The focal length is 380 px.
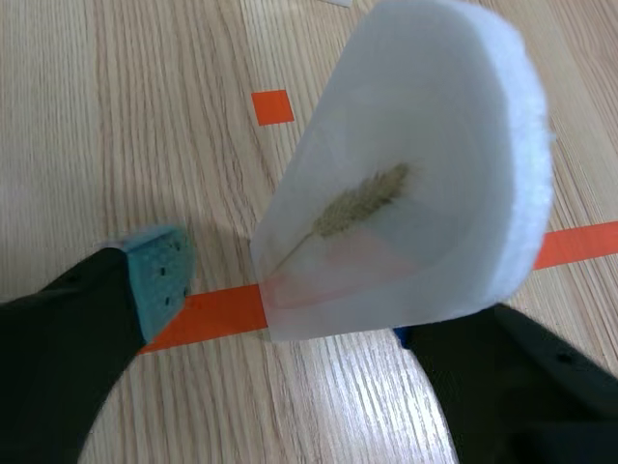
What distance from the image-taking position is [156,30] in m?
0.20

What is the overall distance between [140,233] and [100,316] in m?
0.07

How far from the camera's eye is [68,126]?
172 millimetres

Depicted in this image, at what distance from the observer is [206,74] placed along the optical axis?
200 millimetres

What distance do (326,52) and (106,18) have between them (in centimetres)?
12.0

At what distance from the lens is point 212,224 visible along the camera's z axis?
176 mm

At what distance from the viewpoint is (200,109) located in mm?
193

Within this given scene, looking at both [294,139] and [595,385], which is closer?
[595,385]

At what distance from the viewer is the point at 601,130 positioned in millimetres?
271

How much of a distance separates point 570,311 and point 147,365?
0.735 feet

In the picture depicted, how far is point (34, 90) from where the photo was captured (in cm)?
17.3

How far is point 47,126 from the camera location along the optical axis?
170mm

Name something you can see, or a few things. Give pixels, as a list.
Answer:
- pressed leaf (359, 202)

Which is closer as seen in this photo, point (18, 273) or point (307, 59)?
point (18, 273)

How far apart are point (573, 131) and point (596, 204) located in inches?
2.16

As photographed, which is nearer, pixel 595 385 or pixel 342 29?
pixel 595 385

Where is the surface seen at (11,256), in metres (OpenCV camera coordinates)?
(-0.123, 0.011, 0.151)

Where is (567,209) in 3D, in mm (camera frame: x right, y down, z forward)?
(161, -13, 238)
